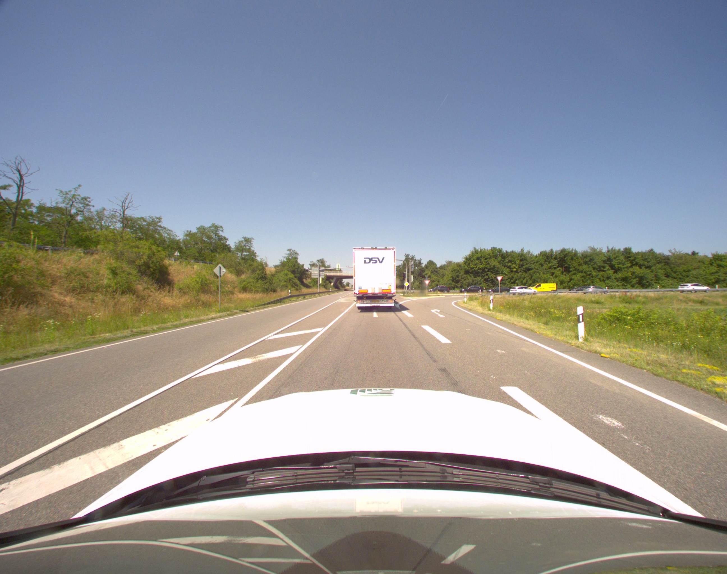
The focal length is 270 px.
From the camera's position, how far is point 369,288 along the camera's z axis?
1681 centimetres

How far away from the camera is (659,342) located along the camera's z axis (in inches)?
299

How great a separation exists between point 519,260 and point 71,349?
67247 millimetres

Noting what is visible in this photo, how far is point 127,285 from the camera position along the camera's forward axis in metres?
16.0

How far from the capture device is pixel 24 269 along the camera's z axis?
11862 millimetres

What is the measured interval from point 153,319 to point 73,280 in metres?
5.51

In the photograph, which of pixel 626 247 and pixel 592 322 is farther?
pixel 626 247

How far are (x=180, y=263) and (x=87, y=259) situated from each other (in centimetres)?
1335

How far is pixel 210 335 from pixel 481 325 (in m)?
9.51

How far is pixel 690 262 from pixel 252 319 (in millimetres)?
94787

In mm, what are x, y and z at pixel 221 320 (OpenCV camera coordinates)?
(-6948, 1661, 12899)

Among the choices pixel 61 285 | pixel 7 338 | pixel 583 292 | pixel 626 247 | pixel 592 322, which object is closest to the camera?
pixel 7 338

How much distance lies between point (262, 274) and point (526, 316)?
33.5 m

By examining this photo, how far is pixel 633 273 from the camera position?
195ft

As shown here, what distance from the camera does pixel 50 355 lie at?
6.40 m

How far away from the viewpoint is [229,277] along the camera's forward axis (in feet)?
112

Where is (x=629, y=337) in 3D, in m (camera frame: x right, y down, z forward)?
(7.86, 1.56, 8.19)

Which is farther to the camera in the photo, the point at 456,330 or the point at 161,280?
the point at 161,280

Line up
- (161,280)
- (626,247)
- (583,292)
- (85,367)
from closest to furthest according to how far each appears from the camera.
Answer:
1. (85,367)
2. (161,280)
3. (583,292)
4. (626,247)

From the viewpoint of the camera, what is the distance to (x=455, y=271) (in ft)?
212

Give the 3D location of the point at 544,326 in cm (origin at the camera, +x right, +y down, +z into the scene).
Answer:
(644, 151, 998)

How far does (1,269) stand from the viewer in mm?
10492

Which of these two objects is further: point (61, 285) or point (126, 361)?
point (61, 285)
